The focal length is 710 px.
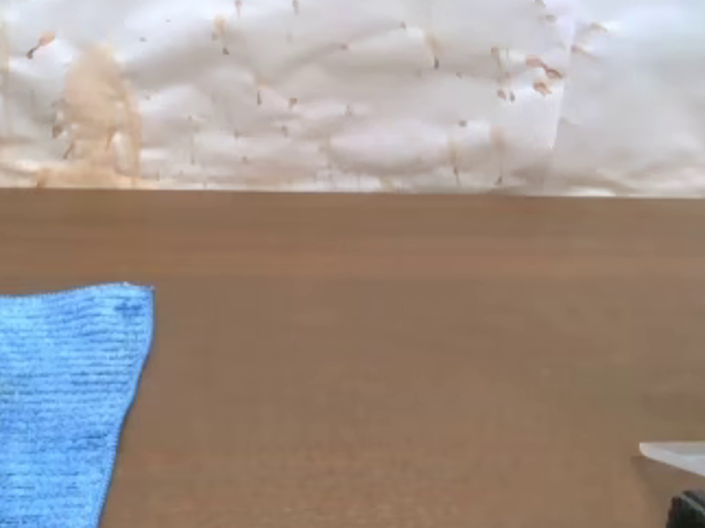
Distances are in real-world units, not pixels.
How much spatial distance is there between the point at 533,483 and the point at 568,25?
1.333 feet

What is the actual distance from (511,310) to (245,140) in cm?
27.1

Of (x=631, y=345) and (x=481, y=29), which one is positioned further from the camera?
(x=481, y=29)

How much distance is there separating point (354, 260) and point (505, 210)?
0.171 meters

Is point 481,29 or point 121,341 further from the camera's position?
point 481,29

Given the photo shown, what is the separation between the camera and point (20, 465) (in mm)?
315

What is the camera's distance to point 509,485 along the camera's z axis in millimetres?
340

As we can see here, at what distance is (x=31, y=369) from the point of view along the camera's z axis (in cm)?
37.7

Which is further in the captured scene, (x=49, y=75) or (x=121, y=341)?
(x=49, y=75)

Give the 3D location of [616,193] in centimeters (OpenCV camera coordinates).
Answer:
(24.3, -6.5, 67.3)

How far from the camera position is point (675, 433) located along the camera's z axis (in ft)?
1.261

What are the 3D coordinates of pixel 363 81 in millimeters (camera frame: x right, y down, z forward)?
(8, -152, 596)

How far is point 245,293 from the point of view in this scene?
469 millimetres

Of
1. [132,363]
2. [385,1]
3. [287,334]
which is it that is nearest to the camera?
[132,363]

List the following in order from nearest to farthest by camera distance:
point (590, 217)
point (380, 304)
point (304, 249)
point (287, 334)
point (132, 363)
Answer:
point (132, 363) < point (287, 334) < point (380, 304) < point (304, 249) < point (590, 217)

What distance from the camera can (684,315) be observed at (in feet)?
1.611

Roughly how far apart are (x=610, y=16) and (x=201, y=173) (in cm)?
36.6

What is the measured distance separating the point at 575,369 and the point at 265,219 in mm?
267

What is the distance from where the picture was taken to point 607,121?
641 millimetres

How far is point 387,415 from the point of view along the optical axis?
0.377m

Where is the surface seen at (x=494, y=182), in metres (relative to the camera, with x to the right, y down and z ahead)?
(0.127, -0.073, 0.650)

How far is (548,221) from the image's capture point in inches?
23.87

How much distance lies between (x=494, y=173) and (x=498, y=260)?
0.134m
